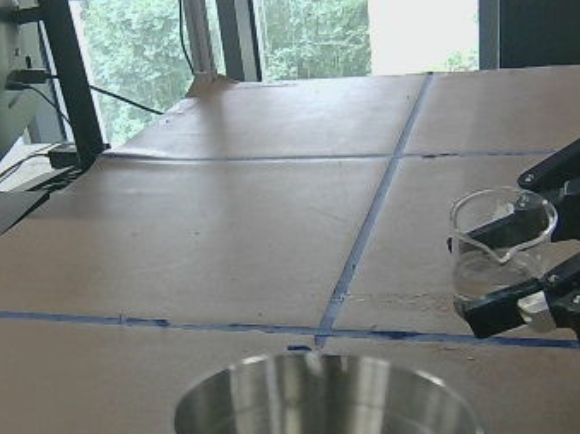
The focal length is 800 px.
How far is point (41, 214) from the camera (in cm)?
91.9
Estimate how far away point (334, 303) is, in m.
0.650
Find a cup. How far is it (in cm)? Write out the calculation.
Position in the image: (503, 224)
Edges: (450, 244), (546, 244)
Apparent size = 546 - 450 = 96 px
Actual size ≈ 4.2 cm
Depth = focal length · actual size / apparent size = 800 · 4.2 / 96 = 35.0 cm
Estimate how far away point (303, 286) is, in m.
0.684
